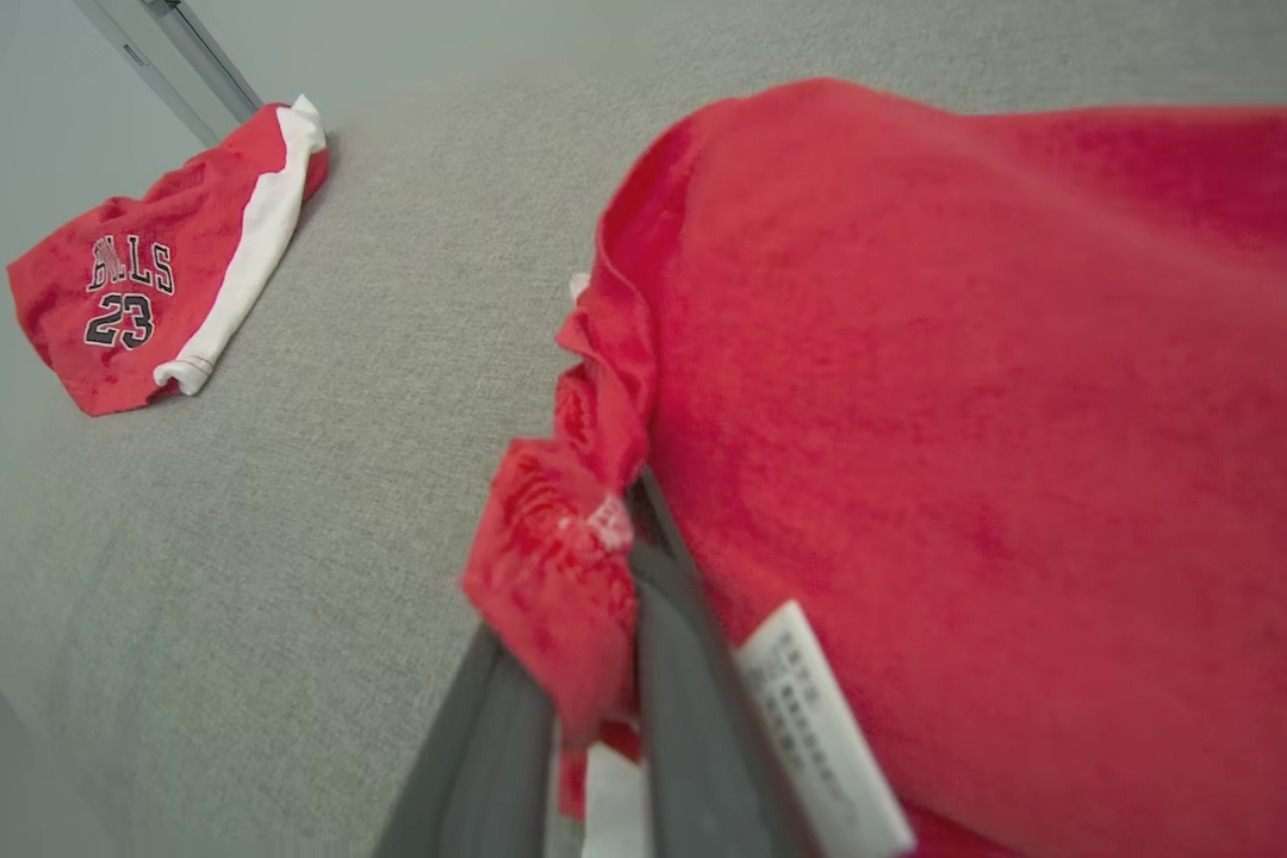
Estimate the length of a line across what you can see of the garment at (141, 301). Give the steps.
Physical span ≈ 16.9 cm
Opposite edges: (43, 359), (299, 209)
Apparent span = √((299 - 43)² + (359 - 209)²) = 297 px
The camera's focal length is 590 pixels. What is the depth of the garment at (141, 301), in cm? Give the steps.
Distance = focal length × physical span / apparent span = 590 × 16.9 / 297 = 33.6 cm
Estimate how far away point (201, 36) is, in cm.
92.5
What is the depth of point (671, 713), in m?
0.061
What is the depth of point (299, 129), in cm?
37.9
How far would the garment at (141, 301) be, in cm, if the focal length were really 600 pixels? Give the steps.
Distance = focal length × physical span / apparent span = 600 × 16.9 / 297 = 34.1 cm
